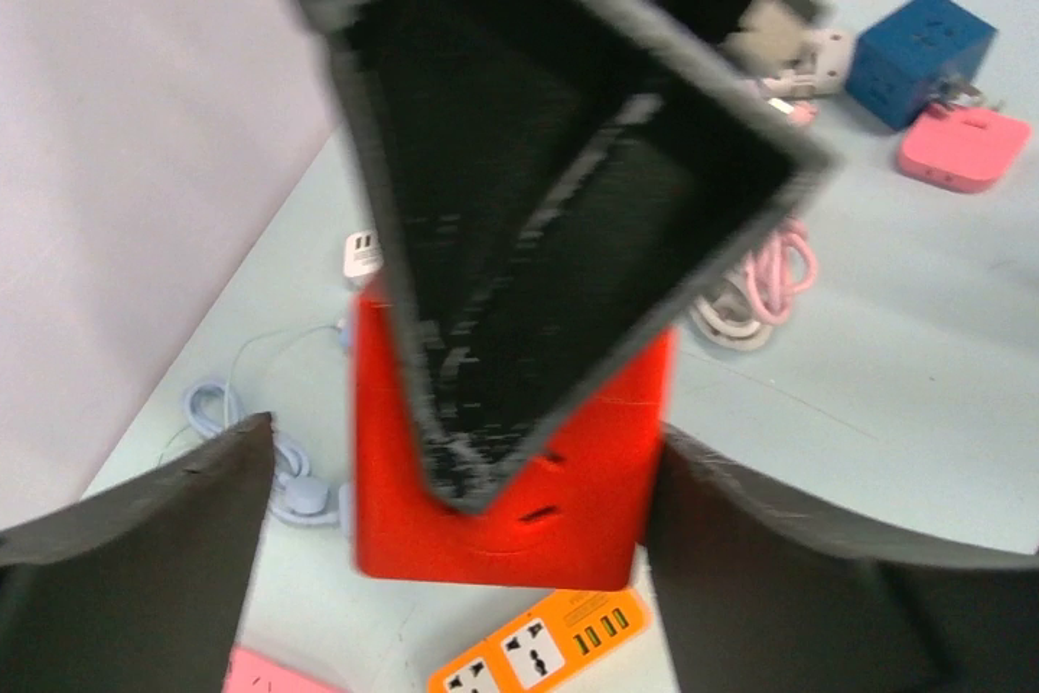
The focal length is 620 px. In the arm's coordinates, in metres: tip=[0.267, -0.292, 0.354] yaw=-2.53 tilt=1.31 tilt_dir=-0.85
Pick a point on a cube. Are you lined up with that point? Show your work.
Cube: at (505, 493)
Going straight down, the gripper lands at: (449, 426)
Offset right in the picture ≈ 0.019 m
Offset up in the picture ≈ -0.021 m
Picture right, in the arm's axes = (cos(yaw), sin(yaw)) = (cos(-2.53), sin(-2.53)) = (-0.819, -0.574)
Picture up, in the arm's axes = (-sin(yaw), cos(yaw)) = (0.574, -0.819)
Move = offset right * picture right + offset up * picture up = 0.019 * (-0.819, -0.574) + (-0.021) * (0.574, -0.819) = (-0.028, 0.006) m
Goal = tip + move = (0.267, -0.292) + (-0.028, 0.006) = (0.239, -0.286) m
Distance to move = sqrt((-0.028)^2 + 0.006^2) = 0.029 m
Lined up (within 0.02 m)? 0.029 >= 0.02, so no
